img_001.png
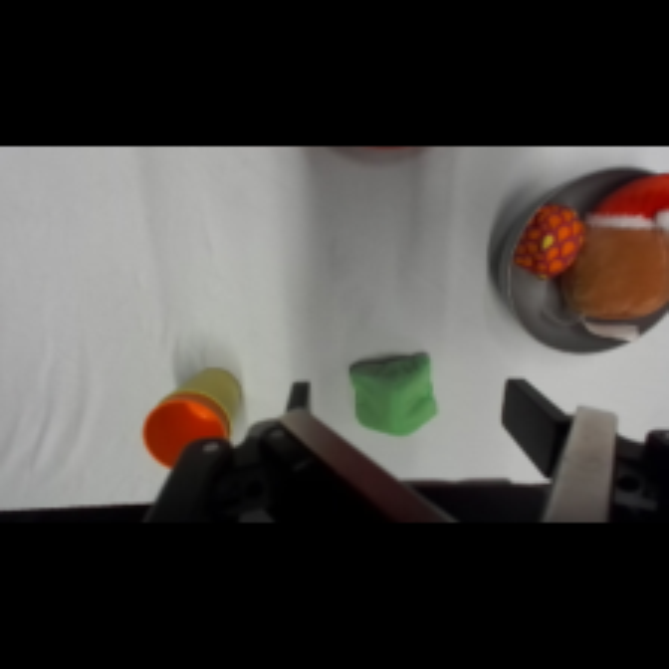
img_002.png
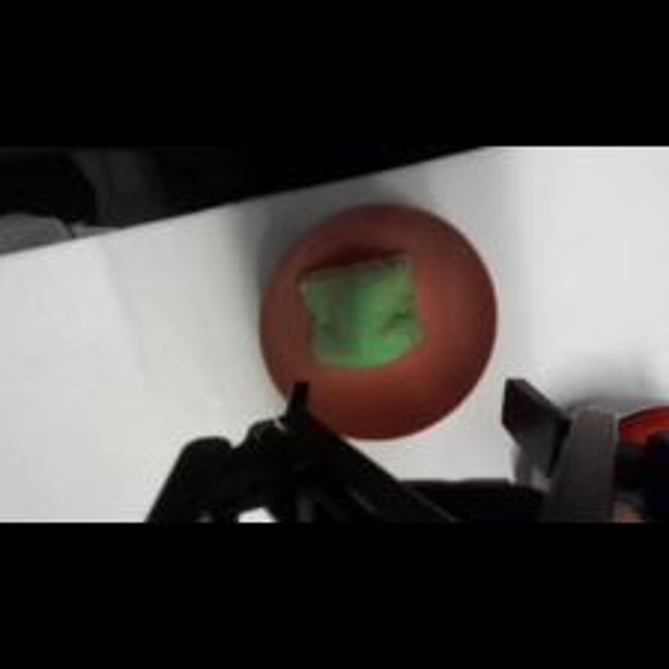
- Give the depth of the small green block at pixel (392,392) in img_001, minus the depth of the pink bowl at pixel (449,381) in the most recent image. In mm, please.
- 108 mm
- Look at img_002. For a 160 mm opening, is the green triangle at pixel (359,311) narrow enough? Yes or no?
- Yes
